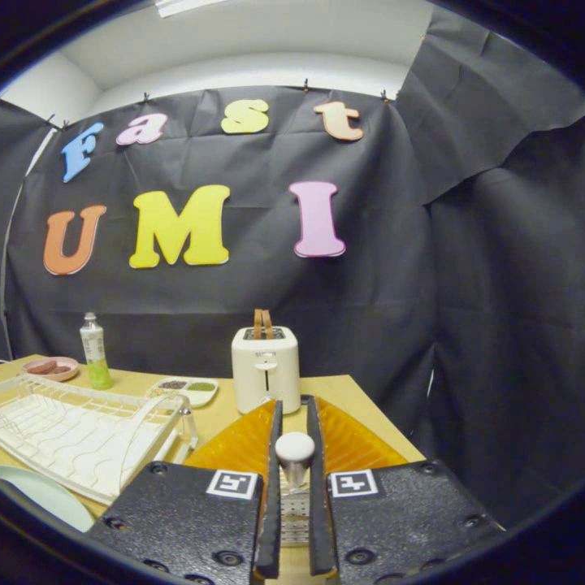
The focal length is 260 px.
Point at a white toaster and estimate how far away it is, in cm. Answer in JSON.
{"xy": [266, 358], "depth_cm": 43.5}
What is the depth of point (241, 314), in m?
0.78
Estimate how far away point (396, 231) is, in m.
0.85
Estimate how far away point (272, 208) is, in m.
0.82
